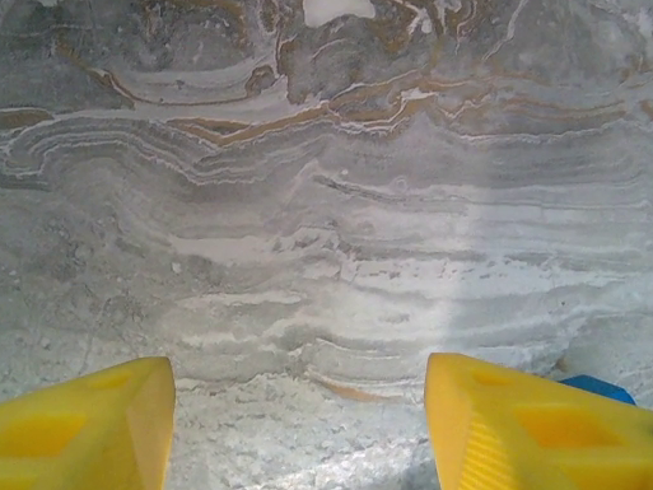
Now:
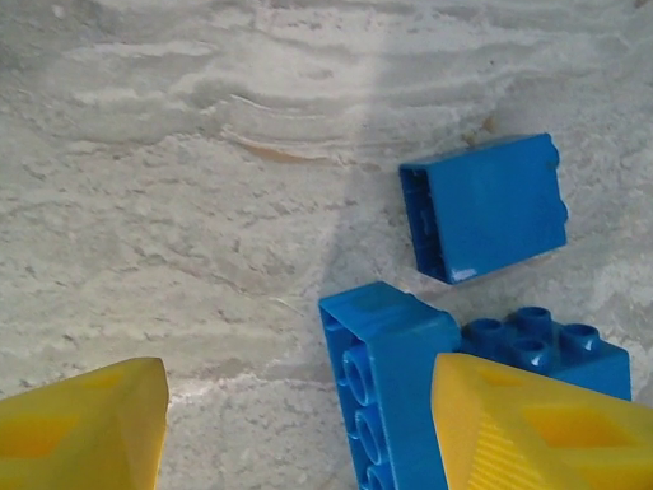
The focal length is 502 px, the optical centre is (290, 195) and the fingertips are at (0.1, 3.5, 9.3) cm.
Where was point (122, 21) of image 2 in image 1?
[228, 274]
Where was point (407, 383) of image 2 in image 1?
out of view
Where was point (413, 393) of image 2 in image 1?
out of view
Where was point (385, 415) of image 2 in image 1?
out of view
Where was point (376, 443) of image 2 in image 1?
out of view
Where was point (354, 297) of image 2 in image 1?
out of view
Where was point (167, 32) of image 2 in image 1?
[264, 283]
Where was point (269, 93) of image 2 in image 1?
[350, 336]
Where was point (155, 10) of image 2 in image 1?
[256, 265]
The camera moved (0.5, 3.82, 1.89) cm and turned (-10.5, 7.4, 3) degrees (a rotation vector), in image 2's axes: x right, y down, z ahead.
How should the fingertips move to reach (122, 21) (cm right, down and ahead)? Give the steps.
Same point in image 1: (228, 274)
Lens distortion: small
Corrected for the turn = (228, 274) rotated by (10.5, -7.4, -3) degrees = (164, 187)
Parallax in y = 187 − 21 = 166 px
Pixels from centre = 187 − 195 = -8 px
Depth = (focal length × move down − pixels from centre × move ahead) / parallax = (502 × 3.82 − (-8) × 1.89) / 166 = (1917.64 − (-15.12)) / 166 = 1932.76 / 166 = 11.6 cm
Right of the camera = (x − centre x) × depth / focal length = (122 − 290) × 11.6 / 502 = -3.9 cm
Down from the camera = (y − centre y) × depth / focal length = (21 − 195) × 11.6 / 502 = -4.0 cm
Offset = (right, down, depth) − fingertips = (-3.9, -4.0, 11.6) − (0.1, 3.5, 9.3) = (-4.0, -7.5, 2.3) cm
Would closing now pinch that exact spot? no
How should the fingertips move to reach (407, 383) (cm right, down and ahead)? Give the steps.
Same point in image 1: out of view, so can't triangulate
Depth ≈ 10.7 cm
Right of the camera = (x − centre x) × depth / focal length = (407 − 290) × 10.7 / 502 = 2.5 cm
Down from the camera = (y − centre y) × depth / focal length = (383 − 195) × 10.7 / 502 = 4.0 cm
Offset = (right, down, depth) − fingertips = (2.5, 4.0, 10.7) − (0.1, 3.5, 9.3) = (2.4, 0.5, 1.4) cm
Would closing now pinch that exact spot? maybe
